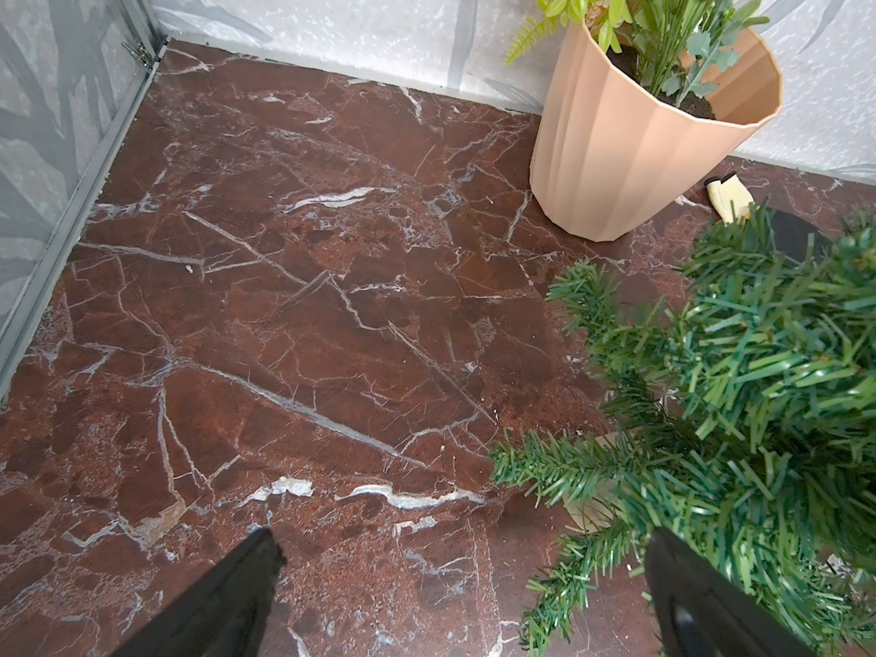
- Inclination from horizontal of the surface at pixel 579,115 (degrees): 83°
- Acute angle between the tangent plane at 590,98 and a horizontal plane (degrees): 82°
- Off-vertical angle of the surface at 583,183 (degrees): 9°
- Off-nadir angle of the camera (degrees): 25°
